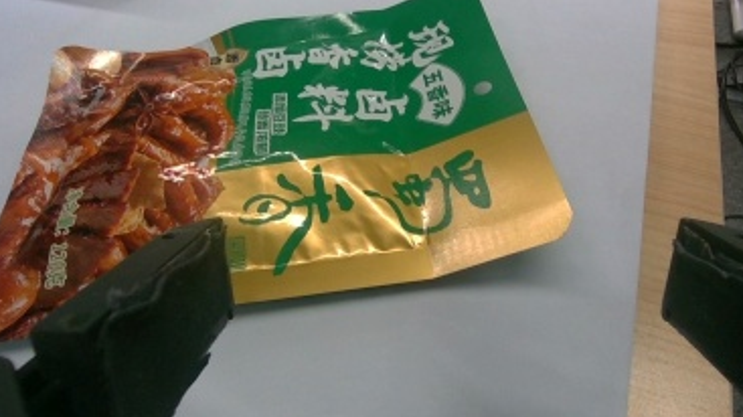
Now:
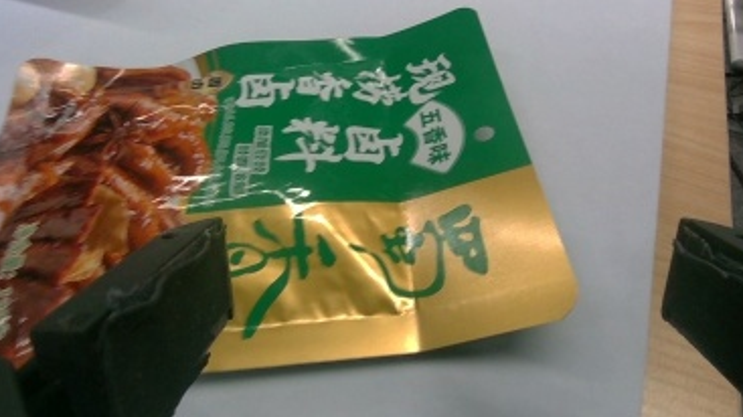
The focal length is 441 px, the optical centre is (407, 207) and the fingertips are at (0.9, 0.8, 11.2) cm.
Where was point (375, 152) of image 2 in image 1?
[383, 111]
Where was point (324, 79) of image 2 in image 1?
[333, 50]
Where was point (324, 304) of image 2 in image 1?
[345, 243]
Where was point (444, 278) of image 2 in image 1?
[451, 215]
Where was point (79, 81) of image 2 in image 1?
[107, 66]
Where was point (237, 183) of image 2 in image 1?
[260, 143]
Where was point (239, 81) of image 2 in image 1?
[254, 56]
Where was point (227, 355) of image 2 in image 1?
[262, 289]
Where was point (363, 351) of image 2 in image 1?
[382, 279]
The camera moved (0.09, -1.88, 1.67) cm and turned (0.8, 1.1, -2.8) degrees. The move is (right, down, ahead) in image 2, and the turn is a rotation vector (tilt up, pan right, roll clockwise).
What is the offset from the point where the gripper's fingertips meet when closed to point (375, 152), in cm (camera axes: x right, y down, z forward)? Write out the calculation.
In image 1: (383, 111)
Lens distortion: small
Without the rotation = (383, 111) rotated by (-0.8, -1.1, 2.8) degrees = (379, 116)
Parallax in y = 116 - 152 = -36 px
Pixels from centre = 116 - 207 = -91 px
Depth = (focal length · move down - pixels from centre · move ahead) / parallax = (441 · (-1.88) - (-91) · 1.67) / (-36) = (-829.08 - (-151.97)) / (-36) = -677.11 / (-36) = 18.8 cm
Right of the camera = (x - centre x) · depth / focal length = (375 - 407) · 18.8 / 441 = -1.4 cm
Down from the camera = (y - centre y) · depth / focal length = (152 - 207) · 18.8 / 441 = -2.3 cm
From the fingertips = (right, down, depth) - fingertips = (-1.4, -2.3, 18.8) - (0.9, 0.8, 11.2) = (-2.3, -3.1, 7.6) cm
Between the fingers? no
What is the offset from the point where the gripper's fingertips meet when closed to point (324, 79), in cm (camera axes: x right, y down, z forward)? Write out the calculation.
In image 1: (333, 50)
Lens distortion: small
Without the rotation = (333, 50) rotated by (-0.8, -1.1, 2.8) degrees = (332, 53)
Parallax in y = 53 - 79 = -26 px
Pixels from centre = 53 - 207 = -154 px
Depth = (focal length · move down - pixels from centre · move ahead) / parallax = (441 · (-1.88) - (-154) · 1.67) / (-26) = (-829.08 - (-257.18)) / (-26) = -571.9 / (-26) = 22.0 cm
Right of the camera = (x - centre x) · depth / focal length = (324 - 407) · 22.0 / 441 = -4.1 cm
Down from the camera = (y - centre y) · depth / focal length = (79 - 207) · 22.0 / 441 = -6.4 cm
From the fingertips = (right, down, depth) - fingertips = (-4.1, -6.4, 22.0) - (0.9, 0.8, 11.2) = (-5.0, -7.2, 10.8) cm
Between the fingers? no
